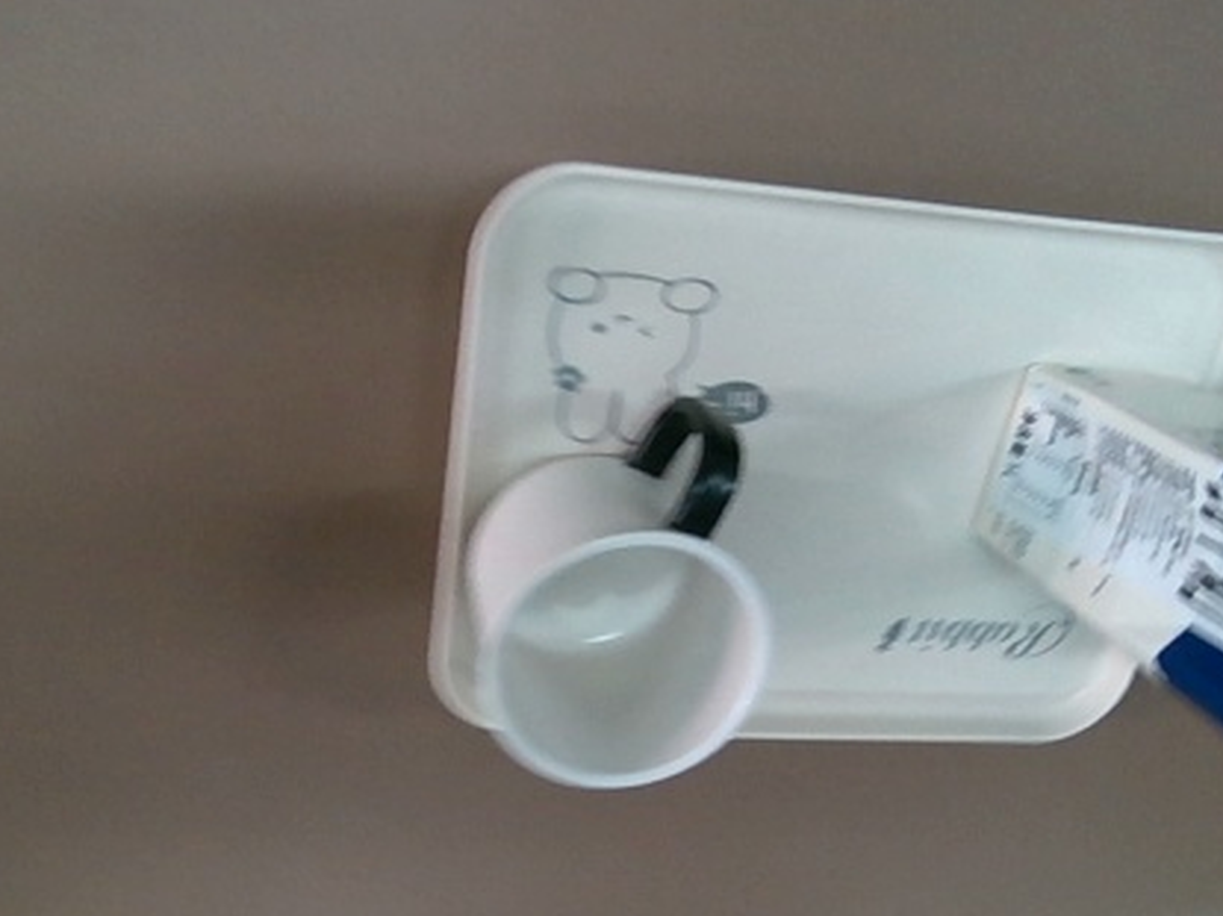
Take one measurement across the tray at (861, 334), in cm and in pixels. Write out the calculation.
Physical span ~ 22.0 cm
Edge pixels: (822, 736), (881, 201)
Span in the image = sqrt((881 - 822)**2 + (736 - 201)**2) = 538 px
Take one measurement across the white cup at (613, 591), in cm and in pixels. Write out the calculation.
Physical span ~ 11.9 cm
Edge pixels: (590, 458), (647, 780)
Span in the image = sqrt((647 - 590)**2 + (780 - 458)**2) = 327 px
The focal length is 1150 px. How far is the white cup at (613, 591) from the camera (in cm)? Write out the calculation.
Depth = focal length * physical span / span in the image = 1150 * 11.9 / 327 = 41.9 cm
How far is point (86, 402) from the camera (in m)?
0.40
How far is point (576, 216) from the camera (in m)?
0.39
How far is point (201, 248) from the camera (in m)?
0.38
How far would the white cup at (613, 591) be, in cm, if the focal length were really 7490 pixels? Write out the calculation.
Depth = focal length * physical span / span in the image = 7490 * 11.9 / 327 = 272.6 cm
